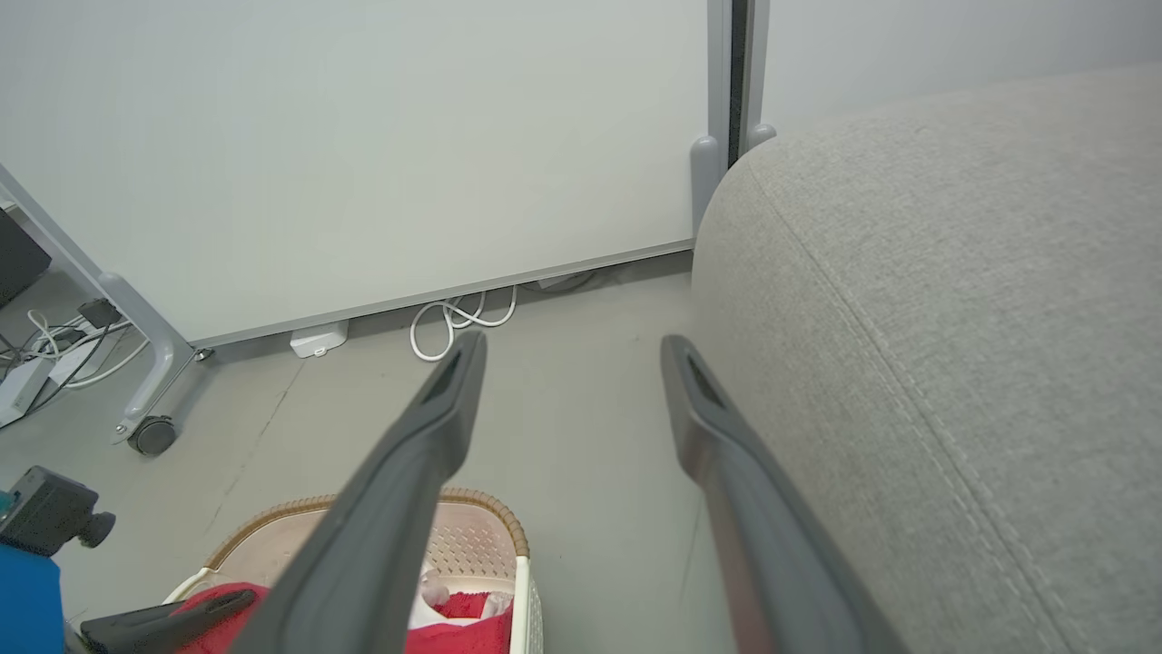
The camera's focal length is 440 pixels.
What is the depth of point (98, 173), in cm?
57.9
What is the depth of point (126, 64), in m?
0.498
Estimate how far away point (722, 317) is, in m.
0.334
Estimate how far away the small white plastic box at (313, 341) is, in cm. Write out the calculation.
Real size ~ 9.9 cm
Edges: (291, 346), (347, 335)
Size in pixels = sqrt((347 - 291)**2 + (346 - 335)**2) = 57 px
Distance = focal length * real size / size in pixels = 440 * 9.9 / 57 = 76.4 cm
